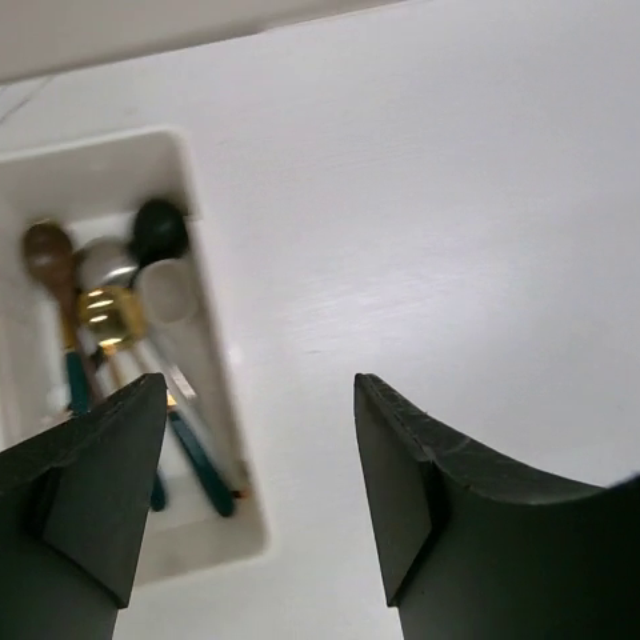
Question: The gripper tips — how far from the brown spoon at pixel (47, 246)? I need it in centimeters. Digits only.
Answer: 27.9

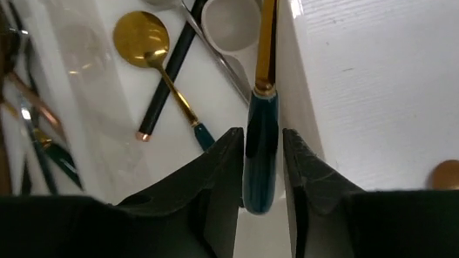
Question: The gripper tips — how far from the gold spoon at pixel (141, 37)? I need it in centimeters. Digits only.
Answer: 15.7

